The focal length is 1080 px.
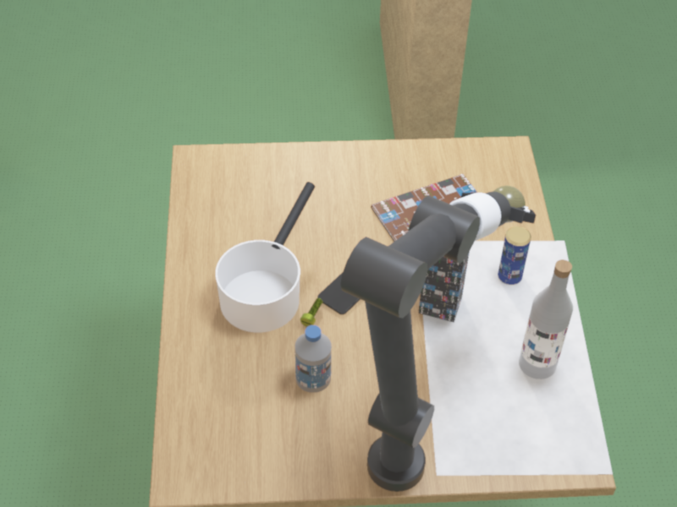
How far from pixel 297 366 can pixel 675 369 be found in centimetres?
155.1

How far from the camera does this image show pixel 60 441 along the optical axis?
117.94 inches

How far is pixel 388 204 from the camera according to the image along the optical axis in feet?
7.974

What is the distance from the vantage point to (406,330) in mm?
1545

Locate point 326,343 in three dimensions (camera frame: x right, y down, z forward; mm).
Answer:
(-23, 170, 2041)

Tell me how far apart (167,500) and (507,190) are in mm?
824

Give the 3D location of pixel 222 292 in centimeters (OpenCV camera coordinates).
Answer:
(-23.0, 7.8, 215.5)

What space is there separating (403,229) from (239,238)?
0.361 meters

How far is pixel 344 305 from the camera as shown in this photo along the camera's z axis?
2243 millimetres

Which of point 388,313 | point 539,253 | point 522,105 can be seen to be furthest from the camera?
point 522,105

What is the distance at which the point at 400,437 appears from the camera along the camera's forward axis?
1.841m

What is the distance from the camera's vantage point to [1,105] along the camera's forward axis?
3909 millimetres

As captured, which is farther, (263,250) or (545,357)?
(263,250)

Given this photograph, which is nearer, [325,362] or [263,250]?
[325,362]

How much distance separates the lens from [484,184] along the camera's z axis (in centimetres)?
249.3

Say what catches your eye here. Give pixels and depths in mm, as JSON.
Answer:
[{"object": "bolt", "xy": [311, 313], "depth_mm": 2210}]

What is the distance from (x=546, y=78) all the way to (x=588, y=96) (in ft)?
0.579

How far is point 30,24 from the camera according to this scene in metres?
4.220
